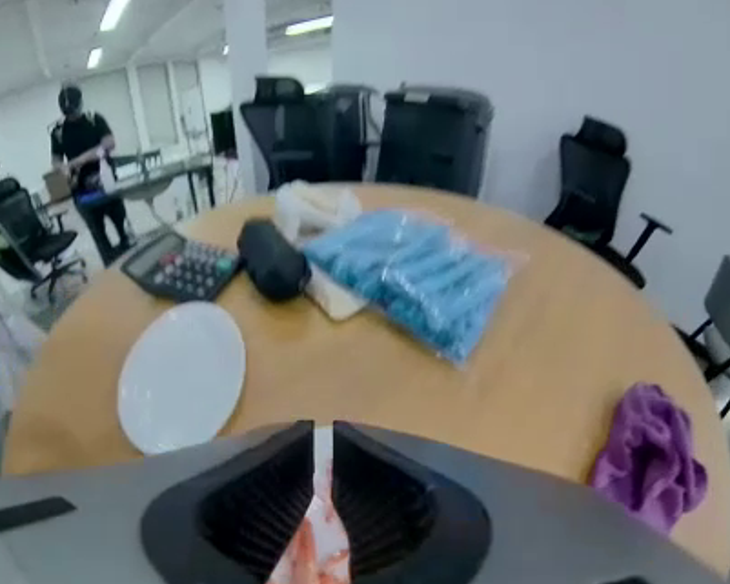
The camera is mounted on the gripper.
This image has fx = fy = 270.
| pixel of the empty larger white plate | (x=182, y=375) |
| lens-to-spot at (x=506, y=68) distance | 1.356 m |
| the spot at (x=246, y=399) depth | 0.223 m |
